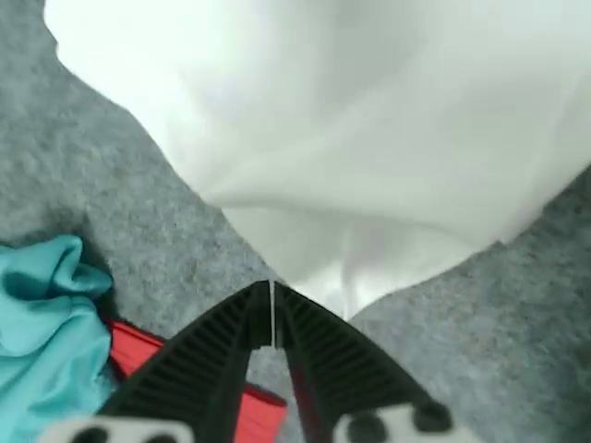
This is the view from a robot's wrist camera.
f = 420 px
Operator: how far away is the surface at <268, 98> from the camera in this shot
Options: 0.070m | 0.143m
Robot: 0.143m
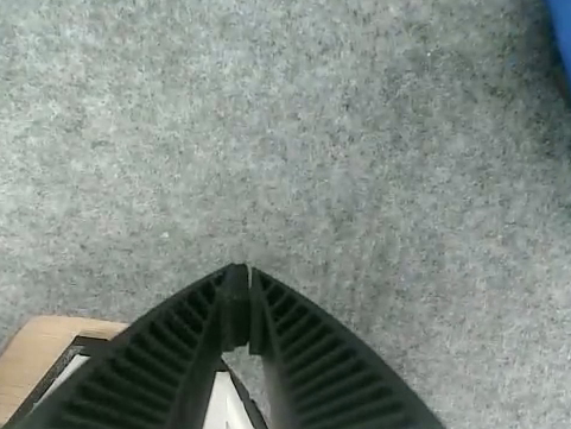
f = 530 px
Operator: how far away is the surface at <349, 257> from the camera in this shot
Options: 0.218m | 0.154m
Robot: 0.218m
